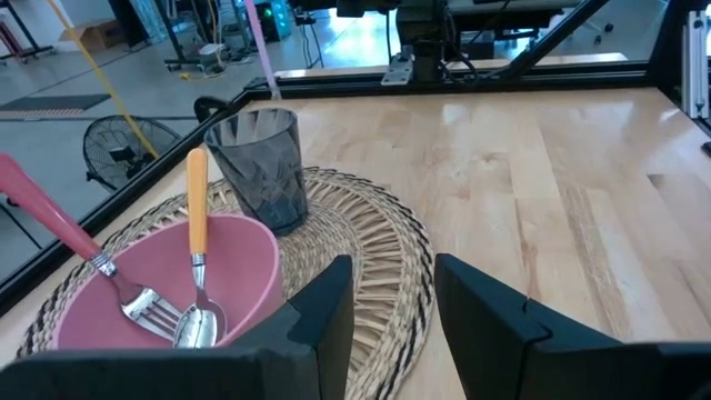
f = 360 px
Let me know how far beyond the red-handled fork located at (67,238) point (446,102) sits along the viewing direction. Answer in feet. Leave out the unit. 1.2
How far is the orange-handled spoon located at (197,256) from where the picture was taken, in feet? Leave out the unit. 0.9
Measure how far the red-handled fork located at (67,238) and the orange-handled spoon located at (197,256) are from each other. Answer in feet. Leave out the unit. 0.3
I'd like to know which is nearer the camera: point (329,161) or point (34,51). point (329,161)
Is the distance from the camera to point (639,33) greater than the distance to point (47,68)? no
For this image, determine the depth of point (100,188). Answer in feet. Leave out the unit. 7.5
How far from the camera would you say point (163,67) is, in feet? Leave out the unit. 14.8
